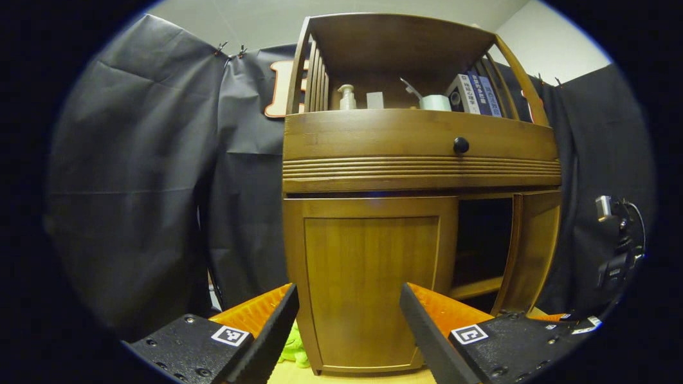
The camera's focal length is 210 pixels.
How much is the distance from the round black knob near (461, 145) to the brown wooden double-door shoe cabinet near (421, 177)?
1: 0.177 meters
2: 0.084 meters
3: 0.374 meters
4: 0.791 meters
2
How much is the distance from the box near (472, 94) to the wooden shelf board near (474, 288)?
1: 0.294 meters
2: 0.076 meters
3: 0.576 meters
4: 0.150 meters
3
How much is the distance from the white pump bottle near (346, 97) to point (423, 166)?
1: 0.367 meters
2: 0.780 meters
1
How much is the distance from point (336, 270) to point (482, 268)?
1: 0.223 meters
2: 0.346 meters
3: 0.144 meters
2
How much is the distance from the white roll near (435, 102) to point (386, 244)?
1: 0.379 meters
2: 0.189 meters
1
